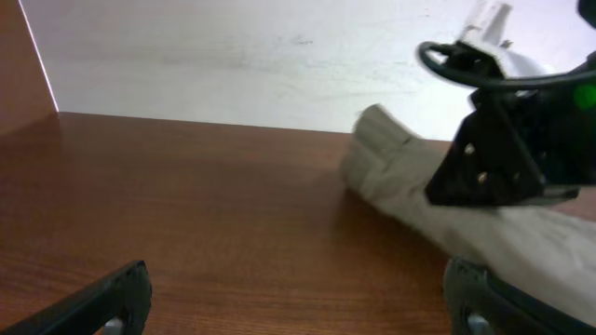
Check: the point at (311, 299) nearer than 10 centimeters to camera? (Y/N)
N

Tell me how far it is between the point at (378, 220) and the point at (311, 299). A rough figure will do. Tell me briefly.
They're about 15 centimeters apart.

How far away from the viewer does the point at (104, 36) sit? A rough figure will do. Tell me briefly.
56 centimeters, roughly.

Taking 50 centimeters as the threshold, is the point at (271, 318) beyond it from the camera? (Y/N)
N

I want to know how far the point at (307, 254) is from the camera. A rough figure will do. Tell me briefly.
The depth is 33 centimeters.

